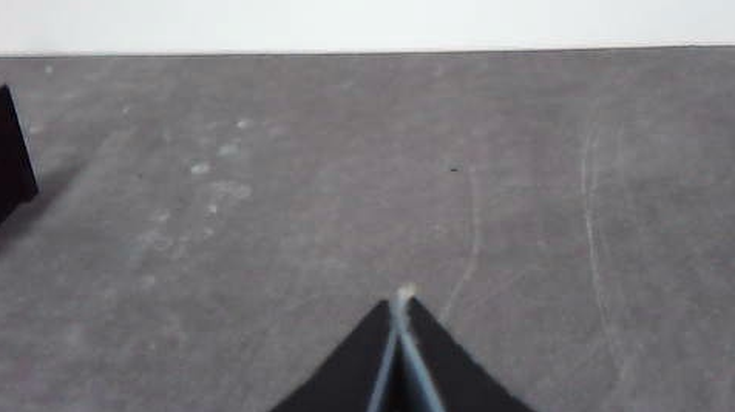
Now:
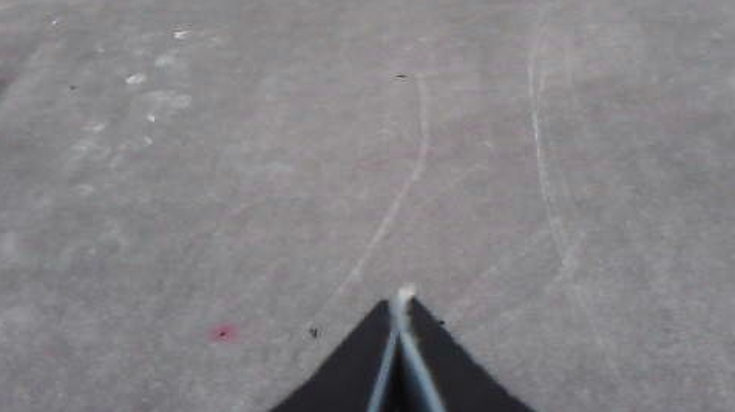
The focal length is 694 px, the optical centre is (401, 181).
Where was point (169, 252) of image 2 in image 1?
[225, 349]
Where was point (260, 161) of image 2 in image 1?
[315, 255]
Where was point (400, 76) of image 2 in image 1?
[453, 170]
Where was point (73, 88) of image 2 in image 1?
[141, 177]
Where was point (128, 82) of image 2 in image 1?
[193, 171]
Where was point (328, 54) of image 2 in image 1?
[382, 146]
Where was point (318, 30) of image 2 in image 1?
[374, 121]
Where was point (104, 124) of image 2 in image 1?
[168, 214]
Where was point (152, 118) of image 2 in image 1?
[214, 208]
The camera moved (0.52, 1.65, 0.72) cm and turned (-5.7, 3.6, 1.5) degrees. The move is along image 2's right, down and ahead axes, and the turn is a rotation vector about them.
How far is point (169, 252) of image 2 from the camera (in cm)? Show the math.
Same point in image 1: (225, 349)
Lens distortion: small
Without the rotation = (225, 349) rotated by (5.7, -3.6, -1.5) degrees = (185, 285)
Shift in y = 285 - 252 = 33 px
Pixels from centre = 285 - 181 = 104 px
Depth = (focal length * move down - pixels from centre * move ahead) / shift = (694 * 1.65 - 104 * 0.72) / 33 = (1145.1 - 74.88) / 33 = 1070.22 / 33 = 32.4 cm
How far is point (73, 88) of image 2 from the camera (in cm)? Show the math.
Same point in image 1: (141, 177)
Lens distortion: small
Without the rotation = (141, 177) rotated by (5.7, -3.6, -1.5) degrees = (88, 114)
Shift in y = 114 - 88 = 26 px
Pixels from centre = 114 - 181 = -67 px
Depth = (focal length * move down - pixels from centre * move ahead) / shift = (694 * 1.65 - (-67) * 0.72) / 26 = (1145.1 - (-48.24)) / 26 = 1193.34 / 26 = 45.9 cm
